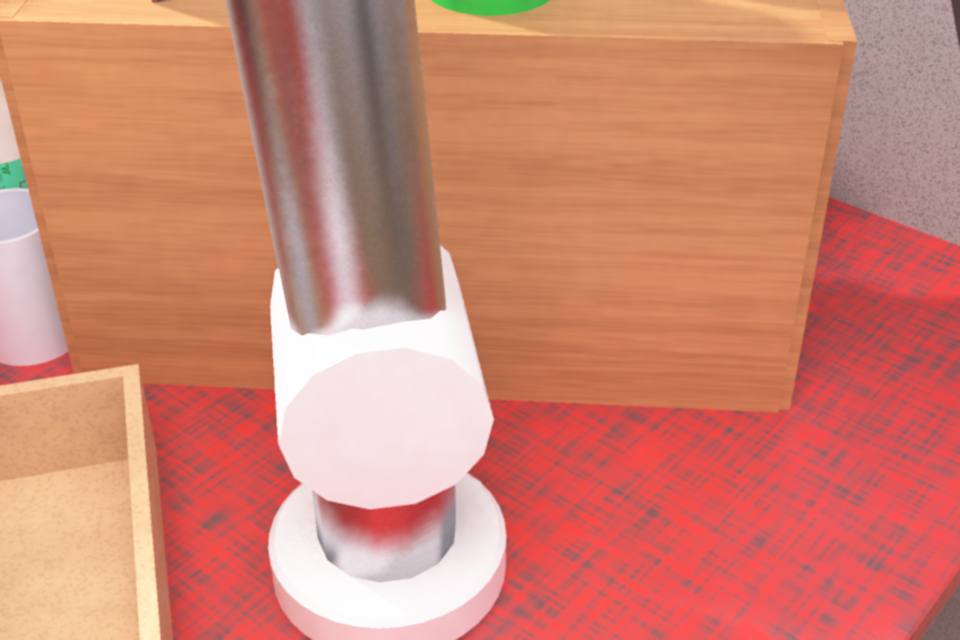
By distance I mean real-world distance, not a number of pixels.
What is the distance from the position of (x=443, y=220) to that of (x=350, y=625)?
26.8 centimetres

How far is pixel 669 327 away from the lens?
90.0 cm

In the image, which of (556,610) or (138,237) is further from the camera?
(138,237)

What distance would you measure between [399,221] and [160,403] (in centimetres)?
39.0

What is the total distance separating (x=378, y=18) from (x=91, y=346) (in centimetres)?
47.5

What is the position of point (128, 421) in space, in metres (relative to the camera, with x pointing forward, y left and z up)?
(0.822, 0.219, -0.063)

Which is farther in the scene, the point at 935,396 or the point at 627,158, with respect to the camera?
the point at 935,396

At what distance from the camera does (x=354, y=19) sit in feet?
1.83

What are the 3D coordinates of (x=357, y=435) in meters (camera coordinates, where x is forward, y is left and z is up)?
(0.673, 0.062, -0.059)

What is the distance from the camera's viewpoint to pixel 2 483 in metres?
0.88

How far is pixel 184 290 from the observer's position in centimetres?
91.2

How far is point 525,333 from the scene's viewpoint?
913 millimetres

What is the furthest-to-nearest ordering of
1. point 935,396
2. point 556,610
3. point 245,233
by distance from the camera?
point 935,396 → point 245,233 → point 556,610

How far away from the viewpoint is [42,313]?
0.96m

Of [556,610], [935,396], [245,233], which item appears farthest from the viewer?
[935,396]

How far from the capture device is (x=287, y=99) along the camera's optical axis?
22.79 inches

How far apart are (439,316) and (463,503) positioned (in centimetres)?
18.2

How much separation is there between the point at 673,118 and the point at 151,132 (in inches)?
12.91

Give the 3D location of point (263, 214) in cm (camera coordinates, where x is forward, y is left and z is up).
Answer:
(86.9, 14.2, 6.9)

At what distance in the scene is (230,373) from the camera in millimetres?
955

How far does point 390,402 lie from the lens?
2.176ft

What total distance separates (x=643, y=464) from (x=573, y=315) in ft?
0.37
